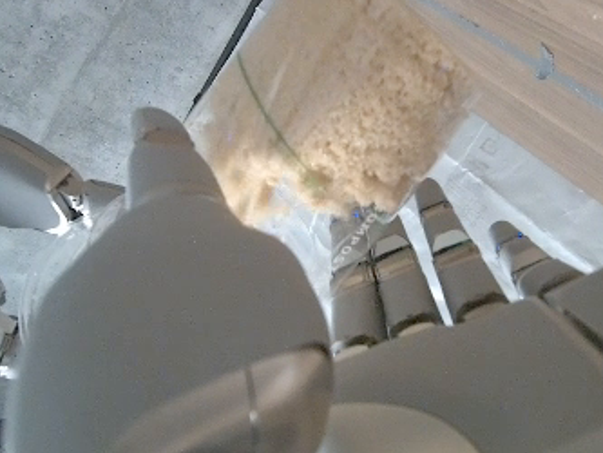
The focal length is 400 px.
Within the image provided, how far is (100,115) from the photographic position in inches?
39.73

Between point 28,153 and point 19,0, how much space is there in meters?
0.813

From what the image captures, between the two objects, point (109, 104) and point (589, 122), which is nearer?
point (589, 122)

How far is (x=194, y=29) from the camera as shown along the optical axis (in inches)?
39.57

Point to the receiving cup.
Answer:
[341,78]

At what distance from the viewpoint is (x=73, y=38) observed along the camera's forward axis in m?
0.884

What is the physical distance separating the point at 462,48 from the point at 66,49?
2.683 feet

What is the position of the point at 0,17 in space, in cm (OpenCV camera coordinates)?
(-54.1, -35.1, 80.2)

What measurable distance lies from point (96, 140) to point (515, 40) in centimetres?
98.4

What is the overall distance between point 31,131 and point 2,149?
2.976 ft

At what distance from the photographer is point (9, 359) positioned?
18.6 centimetres

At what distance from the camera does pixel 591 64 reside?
0.262 meters

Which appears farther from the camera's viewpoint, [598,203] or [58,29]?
[58,29]

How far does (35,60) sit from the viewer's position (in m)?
0.873

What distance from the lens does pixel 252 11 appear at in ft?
3.131

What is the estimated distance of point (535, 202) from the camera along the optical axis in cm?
53.9

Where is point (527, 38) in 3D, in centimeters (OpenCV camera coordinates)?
(18.1, -13.7, 30.2)
